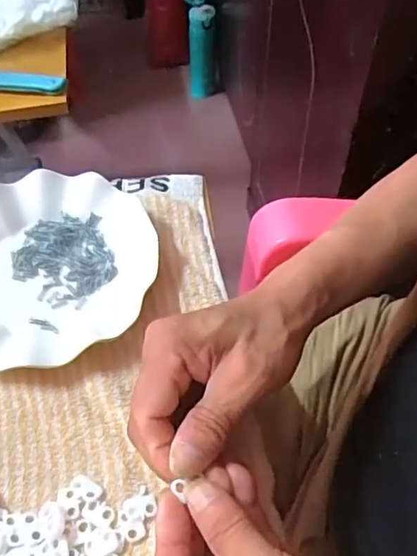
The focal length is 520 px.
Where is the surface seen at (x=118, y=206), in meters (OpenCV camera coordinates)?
(-0.075, -0.057, 0.423)

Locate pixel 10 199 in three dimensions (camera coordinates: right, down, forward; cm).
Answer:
(-16.8, -6.5, 42.9)

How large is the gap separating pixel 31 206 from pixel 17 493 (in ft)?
0.766

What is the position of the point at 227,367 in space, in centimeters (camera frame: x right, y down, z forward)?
(0.8, 4.5, 26.5)

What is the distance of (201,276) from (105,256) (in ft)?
0.252

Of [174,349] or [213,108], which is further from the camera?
[213,108]

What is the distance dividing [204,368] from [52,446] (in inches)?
4.78

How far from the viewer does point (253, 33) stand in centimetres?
146.1

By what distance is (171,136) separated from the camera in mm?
1418

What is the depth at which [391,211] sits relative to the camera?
35.6 centimetres

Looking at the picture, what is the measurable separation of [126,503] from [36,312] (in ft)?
0.506

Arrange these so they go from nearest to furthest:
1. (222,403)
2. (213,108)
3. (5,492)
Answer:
(222,403), (5,492), (213,108)

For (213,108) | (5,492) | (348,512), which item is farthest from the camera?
(213,108)

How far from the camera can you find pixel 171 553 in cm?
23.3

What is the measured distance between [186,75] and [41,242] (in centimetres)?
123.2

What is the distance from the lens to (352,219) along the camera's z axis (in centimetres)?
34.9

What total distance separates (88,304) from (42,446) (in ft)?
0.348

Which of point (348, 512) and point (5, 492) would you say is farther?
point (348, 512)

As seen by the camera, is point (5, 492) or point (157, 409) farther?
point (5, 492)

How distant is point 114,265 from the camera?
0.394m

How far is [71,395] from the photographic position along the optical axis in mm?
334

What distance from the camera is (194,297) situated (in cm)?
38.7

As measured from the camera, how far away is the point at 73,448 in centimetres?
31.6
